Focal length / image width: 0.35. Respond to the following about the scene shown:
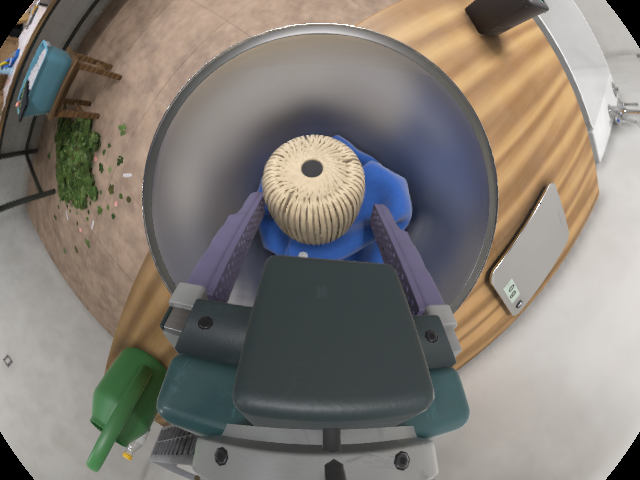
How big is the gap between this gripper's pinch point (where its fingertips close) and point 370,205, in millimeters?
59

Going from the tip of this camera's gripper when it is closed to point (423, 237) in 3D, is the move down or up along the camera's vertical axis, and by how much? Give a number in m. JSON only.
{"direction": "down", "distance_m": 0.022}

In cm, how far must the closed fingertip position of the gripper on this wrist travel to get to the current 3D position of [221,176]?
10.3

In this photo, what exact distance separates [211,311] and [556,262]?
60.4 centimetres

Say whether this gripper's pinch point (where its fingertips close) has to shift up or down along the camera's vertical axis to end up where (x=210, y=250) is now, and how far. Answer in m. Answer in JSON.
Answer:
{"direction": "down", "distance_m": 0.029}

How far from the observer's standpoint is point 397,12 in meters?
0.168

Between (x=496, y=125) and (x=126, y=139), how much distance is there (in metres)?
1.737

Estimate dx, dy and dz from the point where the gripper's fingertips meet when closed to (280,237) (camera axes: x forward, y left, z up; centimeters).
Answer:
(4.6, 3.7, -2.2)

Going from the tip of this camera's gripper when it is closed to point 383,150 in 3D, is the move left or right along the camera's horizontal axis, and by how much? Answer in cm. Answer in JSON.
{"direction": "right", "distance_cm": 6.5}

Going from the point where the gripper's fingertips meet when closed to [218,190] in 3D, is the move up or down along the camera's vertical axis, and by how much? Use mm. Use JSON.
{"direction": "up", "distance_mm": 23}

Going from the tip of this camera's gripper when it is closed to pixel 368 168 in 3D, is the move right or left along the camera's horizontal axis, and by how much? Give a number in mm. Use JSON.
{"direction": "right", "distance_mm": 44}

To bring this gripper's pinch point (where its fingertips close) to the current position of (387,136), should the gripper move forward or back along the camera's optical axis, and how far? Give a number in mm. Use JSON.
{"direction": "forward", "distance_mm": 27}

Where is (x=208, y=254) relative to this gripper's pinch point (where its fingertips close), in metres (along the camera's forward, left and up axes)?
(-0.072, 0.051, -0.031)

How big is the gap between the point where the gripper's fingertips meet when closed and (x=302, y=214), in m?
0.035

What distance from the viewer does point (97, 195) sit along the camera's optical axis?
1050mm

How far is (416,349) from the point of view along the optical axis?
0.033m

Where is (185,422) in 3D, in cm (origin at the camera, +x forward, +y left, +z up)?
(3.2, 3.0, -4.0)

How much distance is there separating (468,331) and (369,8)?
1557 millimetres

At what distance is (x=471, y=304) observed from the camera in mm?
310

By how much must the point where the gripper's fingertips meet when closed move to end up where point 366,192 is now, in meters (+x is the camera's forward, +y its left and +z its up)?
(0.030, -0.043, 0.019)
